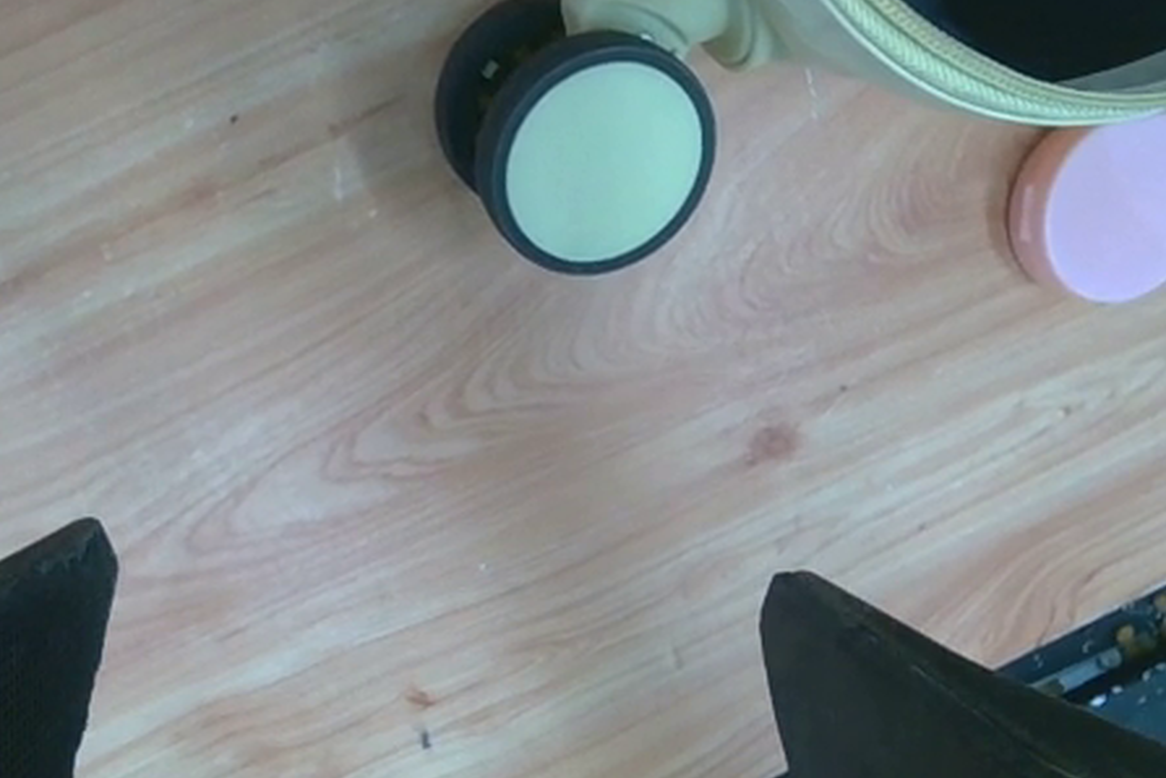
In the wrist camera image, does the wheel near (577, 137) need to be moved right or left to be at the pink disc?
right
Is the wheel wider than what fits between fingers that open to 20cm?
no
